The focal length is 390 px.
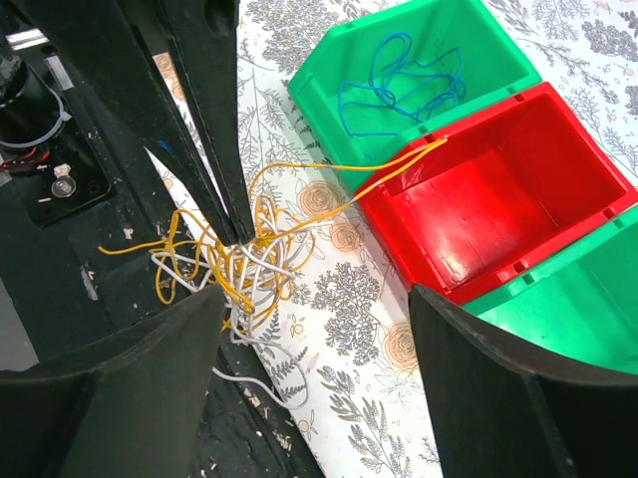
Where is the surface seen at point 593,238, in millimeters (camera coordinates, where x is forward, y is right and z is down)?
(278, 196, -4)

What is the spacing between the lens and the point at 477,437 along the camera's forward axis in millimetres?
86

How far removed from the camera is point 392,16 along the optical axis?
12.97 inches

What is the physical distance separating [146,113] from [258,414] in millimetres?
264

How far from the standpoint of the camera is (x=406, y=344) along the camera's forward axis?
32.3 centimetres

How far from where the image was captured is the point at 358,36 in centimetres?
33.0

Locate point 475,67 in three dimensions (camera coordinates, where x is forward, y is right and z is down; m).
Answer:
(0.367, 0.147, -0.167)

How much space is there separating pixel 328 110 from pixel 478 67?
6.04 inches

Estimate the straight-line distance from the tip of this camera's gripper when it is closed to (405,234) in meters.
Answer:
0.17

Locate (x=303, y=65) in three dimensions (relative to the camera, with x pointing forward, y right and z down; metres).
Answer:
(0.342, -0.014, -0.156)

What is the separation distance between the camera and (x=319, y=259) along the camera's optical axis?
0.34 metres

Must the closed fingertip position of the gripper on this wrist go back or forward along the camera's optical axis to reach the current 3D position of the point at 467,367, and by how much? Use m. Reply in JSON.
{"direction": "back", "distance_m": 0.057}

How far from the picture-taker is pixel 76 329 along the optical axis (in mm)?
305

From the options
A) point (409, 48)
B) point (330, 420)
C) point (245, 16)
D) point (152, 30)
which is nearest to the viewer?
point (152, 30)

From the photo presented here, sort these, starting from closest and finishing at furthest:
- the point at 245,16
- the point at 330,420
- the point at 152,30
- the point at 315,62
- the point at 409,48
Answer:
the point at 152,30
the point at 330,420
the point at 315,62
the point at 409,48
the point at 245,16

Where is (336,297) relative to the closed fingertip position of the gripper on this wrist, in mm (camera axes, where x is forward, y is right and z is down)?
(181, 16, 26)

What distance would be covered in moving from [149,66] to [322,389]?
0.873 ft

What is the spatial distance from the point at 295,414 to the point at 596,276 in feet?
0.94

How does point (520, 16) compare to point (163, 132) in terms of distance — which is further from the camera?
point (520, 16)

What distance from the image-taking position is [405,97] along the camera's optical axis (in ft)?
1.27

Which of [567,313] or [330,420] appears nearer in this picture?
[330,420]

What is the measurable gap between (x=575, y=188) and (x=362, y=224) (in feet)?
0.60

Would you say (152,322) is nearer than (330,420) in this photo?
Yes

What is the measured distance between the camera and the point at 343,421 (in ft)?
0.98

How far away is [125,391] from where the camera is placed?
0.245ft

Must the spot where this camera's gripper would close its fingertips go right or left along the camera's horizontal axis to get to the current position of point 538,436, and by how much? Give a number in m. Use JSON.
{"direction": "right", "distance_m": 0.037}

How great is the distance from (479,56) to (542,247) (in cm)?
19.4
